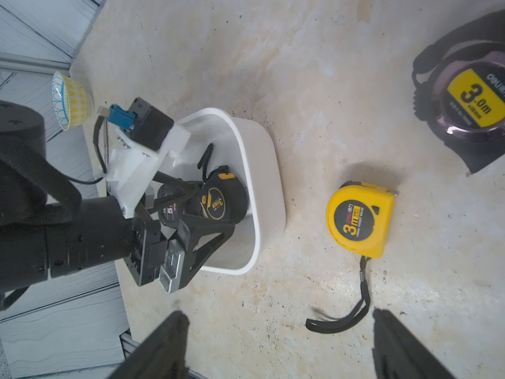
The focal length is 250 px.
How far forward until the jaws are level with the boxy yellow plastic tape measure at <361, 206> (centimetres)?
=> Around 11.4 centimetres to go.
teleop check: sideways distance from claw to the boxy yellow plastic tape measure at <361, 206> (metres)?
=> 0.066 metres right or so.
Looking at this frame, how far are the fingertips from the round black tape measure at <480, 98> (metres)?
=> That's about 0.158 metres.
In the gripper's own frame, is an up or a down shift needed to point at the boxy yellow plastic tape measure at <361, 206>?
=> Shift down.
